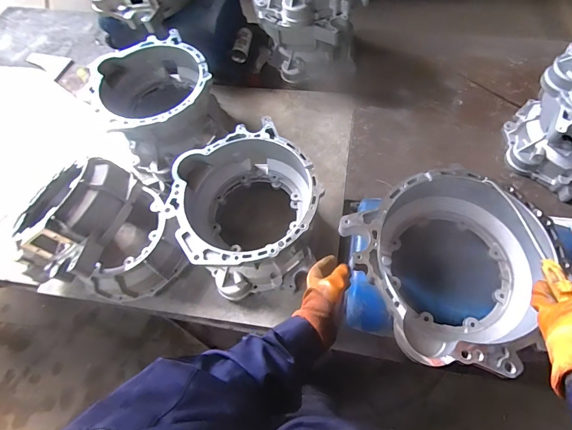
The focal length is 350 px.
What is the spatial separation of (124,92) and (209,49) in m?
0.321

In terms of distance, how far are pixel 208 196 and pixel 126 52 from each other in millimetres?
536

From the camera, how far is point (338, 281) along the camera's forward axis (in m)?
0.532

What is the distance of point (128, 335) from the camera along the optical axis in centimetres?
140.4

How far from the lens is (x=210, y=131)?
109.3 cm

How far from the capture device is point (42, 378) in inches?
54.37

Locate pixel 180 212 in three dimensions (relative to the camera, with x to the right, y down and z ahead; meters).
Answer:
(-0.232, -0.009, 0.793)

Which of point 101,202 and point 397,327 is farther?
point 101,202

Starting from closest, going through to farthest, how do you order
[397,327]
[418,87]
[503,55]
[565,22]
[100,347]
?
[397,327] → [418,87] → [503,55] → [100,347] → [565,22]

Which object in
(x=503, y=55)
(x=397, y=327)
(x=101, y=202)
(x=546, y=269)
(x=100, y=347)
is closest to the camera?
(x=546, y=269)

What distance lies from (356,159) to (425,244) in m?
0.439

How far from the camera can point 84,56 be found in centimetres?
145.7

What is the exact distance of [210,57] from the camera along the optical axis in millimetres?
1203

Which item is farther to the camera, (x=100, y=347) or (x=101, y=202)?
(x=100, y=347)

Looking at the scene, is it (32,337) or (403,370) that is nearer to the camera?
(403,370)

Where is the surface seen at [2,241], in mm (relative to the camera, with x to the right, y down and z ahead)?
(-845, 75, 1108)

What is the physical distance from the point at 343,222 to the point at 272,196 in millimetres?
426

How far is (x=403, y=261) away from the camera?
730 millimetres

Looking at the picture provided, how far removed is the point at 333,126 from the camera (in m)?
1.166

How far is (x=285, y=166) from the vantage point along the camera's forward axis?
89.2cm

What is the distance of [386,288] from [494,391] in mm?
945

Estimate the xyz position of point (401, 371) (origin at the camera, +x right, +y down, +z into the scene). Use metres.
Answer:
(0.401, 0.532, 1.216)

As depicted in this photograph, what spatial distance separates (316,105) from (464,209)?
0.685m
